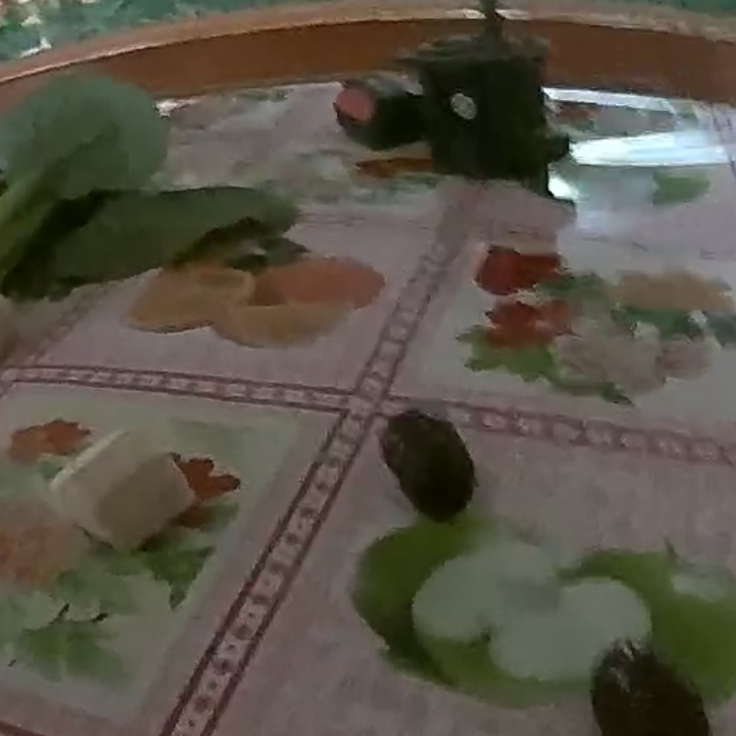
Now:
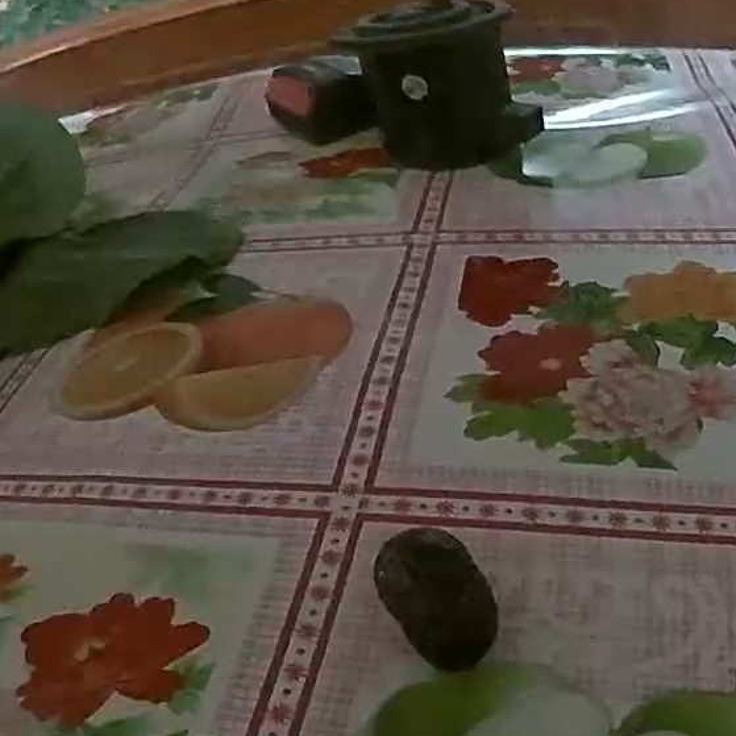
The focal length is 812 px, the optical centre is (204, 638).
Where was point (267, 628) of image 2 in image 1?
[288, 482]
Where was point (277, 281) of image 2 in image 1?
[322, 246]
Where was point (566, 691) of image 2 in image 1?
[527, 543]
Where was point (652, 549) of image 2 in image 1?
[609, 456]
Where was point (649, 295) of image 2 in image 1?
[636, 286]
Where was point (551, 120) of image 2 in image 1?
[578, 148]
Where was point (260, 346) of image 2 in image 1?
[302, 291]
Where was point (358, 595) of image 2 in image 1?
[366, 465]
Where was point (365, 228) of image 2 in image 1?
[404, 215]
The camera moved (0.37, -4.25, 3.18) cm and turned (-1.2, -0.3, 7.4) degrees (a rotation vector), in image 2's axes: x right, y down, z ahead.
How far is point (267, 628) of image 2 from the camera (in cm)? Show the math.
Match in image 1: (288, 482)
Lens distortion: small
Without the rotation = (288, 482) rotated by (1.2, 0.3, -7.4) degrees = (271, 454)
Shift in y = 454 - 628 = -174 px
Pixels from centre = 454 - 638 = -184 px
Depth = (focal length * move down - pixels from centre * move ahead) / shift = (812 * (-4.25) - (-184) * 3.18) / (-174) = (-3451 - (-585.12)) / (-174) = -2865.88 / (-174) = 16.5 cm
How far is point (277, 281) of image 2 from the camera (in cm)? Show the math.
Match in image 1: (322, 246)
Lens distortion: too large to triangulate
Estimated depth ≈ 24.0 cm
